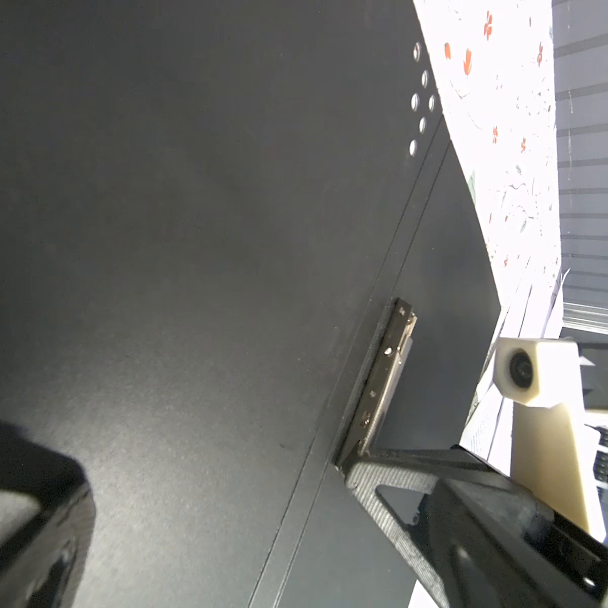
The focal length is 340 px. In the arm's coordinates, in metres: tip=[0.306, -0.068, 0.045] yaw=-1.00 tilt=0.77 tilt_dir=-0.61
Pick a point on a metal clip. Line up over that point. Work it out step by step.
Metal clip: at (386, 368)
Going straight down, the gripper lands at: (192, 446)
Gap right in the picture ≈ 0.124 m
Gap up in the picture ≈ -0.003 m
Picture right, in the arm's axes = (cos(yaw), sin(yaw)) = (cos(-1.00), sin(-1.00)) = (0.540, -0.841)
Picture up, in the arm's axes = (-sin(yaw), cos(yaw)) = (0.841, 0.540)
Move = gap right * picture right + gap up * picture up = 0.124 * (0.540, -0.841) + (-0.003) * (0.841, 0.540) = (0.064, -0.106) m
New position = tip + move = (0.306, -0.068) + (0.064, -0.106) = (0.370, -0.174) m
Distance to move = sqrt(0.064^2 + (-0.106)^2) = 0.124 m
Lined up already (within 0.02 m)? 0.124 >= 0.02, so no
